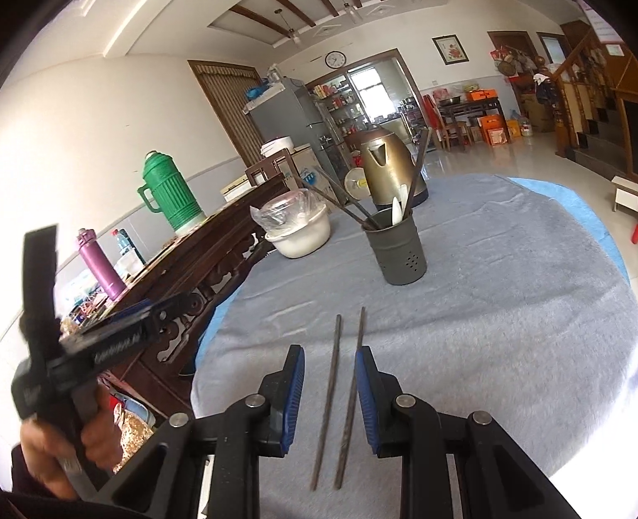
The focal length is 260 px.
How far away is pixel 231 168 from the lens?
231.1 cm

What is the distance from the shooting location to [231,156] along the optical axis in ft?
7.705

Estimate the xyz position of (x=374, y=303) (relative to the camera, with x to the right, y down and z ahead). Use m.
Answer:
(0.082, 0.065, 0.368)

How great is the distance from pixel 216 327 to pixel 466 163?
3225mm

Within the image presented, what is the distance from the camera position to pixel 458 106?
9.560 ft

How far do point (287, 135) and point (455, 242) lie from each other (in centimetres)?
285.7

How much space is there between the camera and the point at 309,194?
2.090 ft

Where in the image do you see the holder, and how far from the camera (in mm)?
(396, 250), 346 mm

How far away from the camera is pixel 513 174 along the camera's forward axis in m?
1.869

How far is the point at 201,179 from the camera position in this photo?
6.350ft

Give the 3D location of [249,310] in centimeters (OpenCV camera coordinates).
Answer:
(-15.1, 10.9, 53.2)

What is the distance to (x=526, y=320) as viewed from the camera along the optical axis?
20.8 centimetres

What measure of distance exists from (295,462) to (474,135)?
15.025 feet

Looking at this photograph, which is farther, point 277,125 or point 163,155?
point 277,125

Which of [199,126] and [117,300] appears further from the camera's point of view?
[199,126]

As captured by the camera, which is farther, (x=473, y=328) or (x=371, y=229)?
(x=371, y=229)

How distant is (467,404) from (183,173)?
85.44 inches

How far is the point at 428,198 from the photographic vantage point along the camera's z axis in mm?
613
